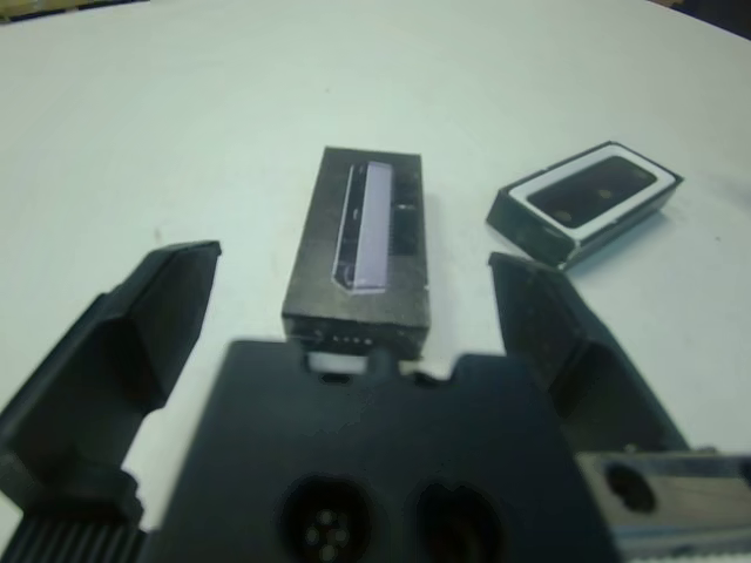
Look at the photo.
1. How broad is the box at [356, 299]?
5.0 cm or so.
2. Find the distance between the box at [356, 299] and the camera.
Close to 12.3 cm.
